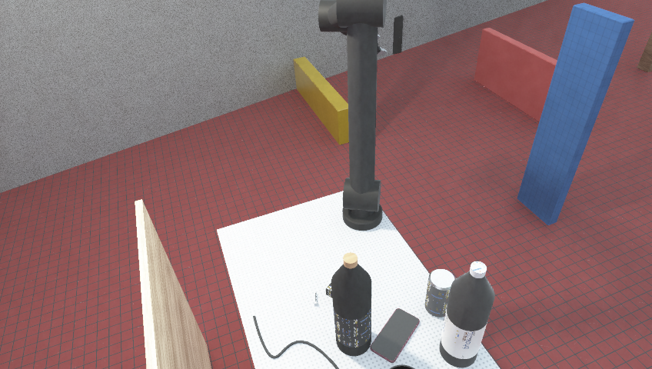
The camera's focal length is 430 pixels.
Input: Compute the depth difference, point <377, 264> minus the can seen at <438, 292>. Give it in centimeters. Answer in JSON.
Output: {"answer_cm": 21.5}
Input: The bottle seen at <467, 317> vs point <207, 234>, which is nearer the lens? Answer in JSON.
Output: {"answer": "bottle seen at <467, 317>"}
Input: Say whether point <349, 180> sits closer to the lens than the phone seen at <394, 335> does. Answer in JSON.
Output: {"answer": false}
